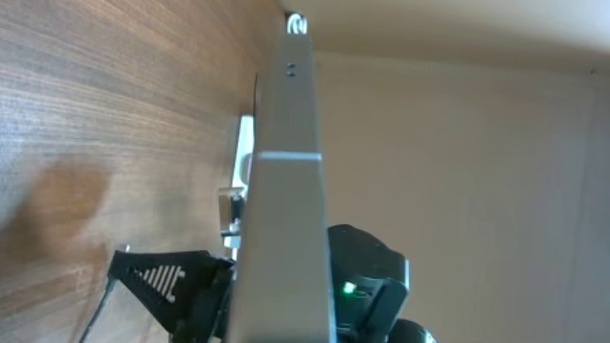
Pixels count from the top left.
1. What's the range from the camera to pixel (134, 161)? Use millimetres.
Approx. 392 millimetres.
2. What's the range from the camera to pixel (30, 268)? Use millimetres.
Approx. 283 millimetres.
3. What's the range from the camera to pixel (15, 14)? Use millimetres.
Approx. 248 millimetres.
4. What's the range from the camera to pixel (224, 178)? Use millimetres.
Approx. 626 millimetres.
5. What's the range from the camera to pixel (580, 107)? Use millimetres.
Approx. 971 millimetres.
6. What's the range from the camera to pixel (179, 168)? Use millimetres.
Approx. 484 millimetres.
